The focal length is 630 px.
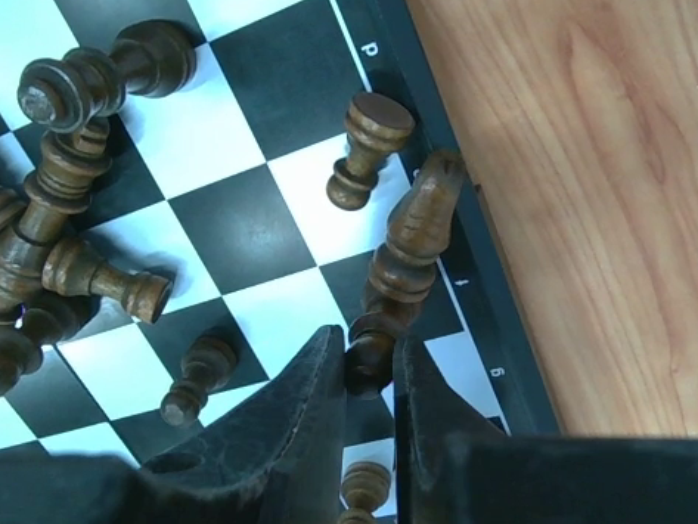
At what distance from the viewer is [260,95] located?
0.157 metres

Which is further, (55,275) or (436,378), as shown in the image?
(55,275)

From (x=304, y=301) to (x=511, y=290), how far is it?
6.0 centimetres

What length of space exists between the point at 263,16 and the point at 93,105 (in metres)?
0.047

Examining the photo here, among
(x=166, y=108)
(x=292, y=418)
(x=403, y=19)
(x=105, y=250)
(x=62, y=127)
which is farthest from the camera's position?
(x=105, y=250)

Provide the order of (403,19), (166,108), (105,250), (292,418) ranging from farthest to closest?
(105,250)
(166,108)
(403,19)
(292,418)

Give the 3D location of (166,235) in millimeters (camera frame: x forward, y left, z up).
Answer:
(181, 51, 7)

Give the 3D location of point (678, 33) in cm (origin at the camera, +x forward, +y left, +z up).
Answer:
(14.5, -7.9, 5.5)

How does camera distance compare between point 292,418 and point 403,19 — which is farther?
point 403,19

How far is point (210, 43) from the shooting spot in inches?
6.04

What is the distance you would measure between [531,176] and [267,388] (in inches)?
3.93

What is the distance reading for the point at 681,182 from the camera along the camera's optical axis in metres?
0.161

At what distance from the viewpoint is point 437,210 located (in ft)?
0.446

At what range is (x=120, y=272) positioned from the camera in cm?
18.1

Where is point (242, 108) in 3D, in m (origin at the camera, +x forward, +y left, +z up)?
(0.159, 0.026, 0.038)

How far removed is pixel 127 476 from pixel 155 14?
13.8 cm

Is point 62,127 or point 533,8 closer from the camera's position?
point 62,127

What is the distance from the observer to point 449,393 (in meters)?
0.100

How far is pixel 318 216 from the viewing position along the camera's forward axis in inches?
6.64

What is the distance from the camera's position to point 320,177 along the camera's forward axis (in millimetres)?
164

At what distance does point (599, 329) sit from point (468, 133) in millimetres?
72

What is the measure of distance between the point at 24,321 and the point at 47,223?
0.031m

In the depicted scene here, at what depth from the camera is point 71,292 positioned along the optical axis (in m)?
0.179
